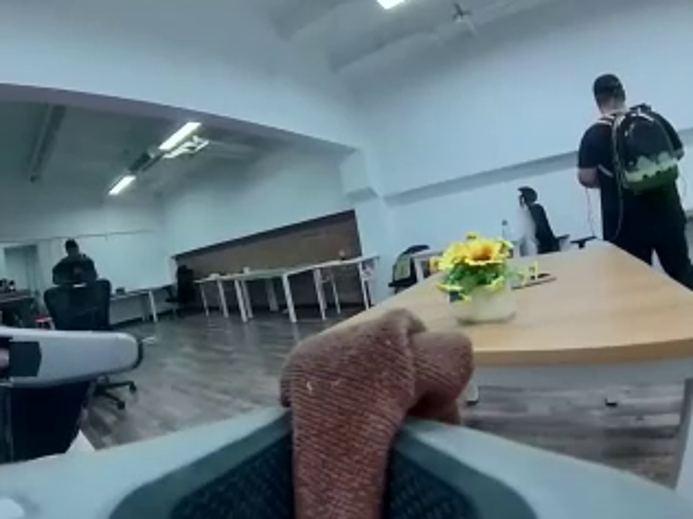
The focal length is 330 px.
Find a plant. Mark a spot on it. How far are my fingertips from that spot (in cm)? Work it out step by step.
Where the fingertips would meet: pixel (314, 397), depth: about 10.7 cm
Plant: pixel (476, 266), depth: about 60.2 cm
Ahead = object depth - fingertip depth = 60.2 - 10.7 = 49.5 cm
Right of the fingertips: about 27.8 cm
Down from the fingertips: about -0.8 cm
Straight-line distance = sqrt(ahead^2 + right^2 + down^2) = sqrt(49.5^2 + 27.8^2 + (-0.8)^2) = 56.8 cm
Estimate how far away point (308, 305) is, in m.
5.11
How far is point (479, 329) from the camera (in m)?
0.60
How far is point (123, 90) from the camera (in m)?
1.87
